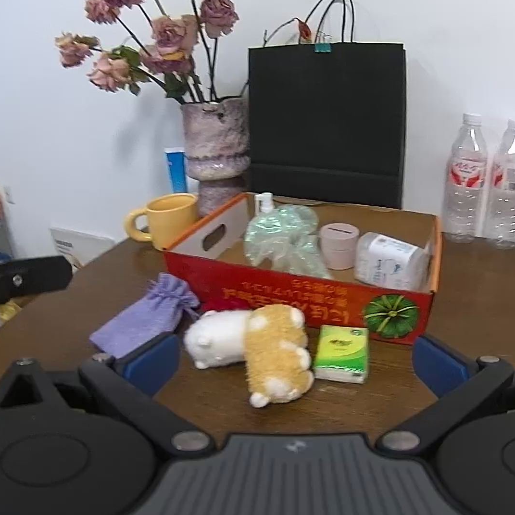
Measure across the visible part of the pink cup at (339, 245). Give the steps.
Real size ≈ 6.9 cm
Opposite edges: (339, 223), (339, 270)
Size in pixels = 270 - 223 = 47 px
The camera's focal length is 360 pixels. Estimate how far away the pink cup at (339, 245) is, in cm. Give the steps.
Depth = focal length * real size / size in pixels = 360 * 6.9 / 47 = 52.9 cm
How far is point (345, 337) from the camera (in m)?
0.356
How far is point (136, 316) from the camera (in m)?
0.399
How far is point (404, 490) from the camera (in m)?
0.043
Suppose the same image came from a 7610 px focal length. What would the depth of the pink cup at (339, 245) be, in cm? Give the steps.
Depth = focal length * real size / size in pixels = 7610 * 6.9 / 47 = 1117.2 cm
